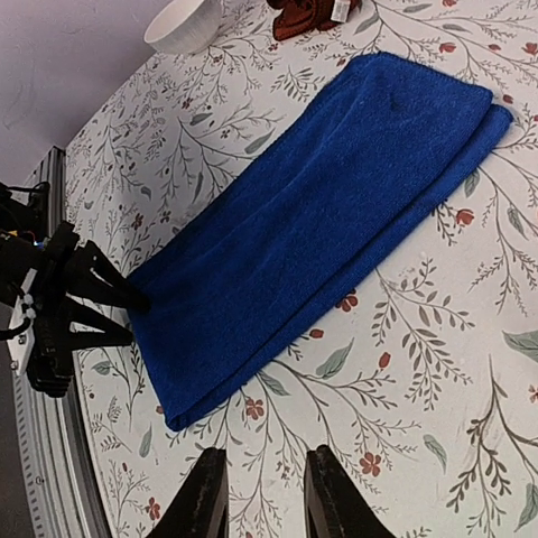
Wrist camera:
Query: Which side edge of the frame is the blue towel at x=387, y=140 farthest from: left or right?
a) right
b) left
Result: b
Query: Which way should the gripper drift, left or right, to steer clear of the blue towel at x=387, y=140?
a) right
b) left
Result: b
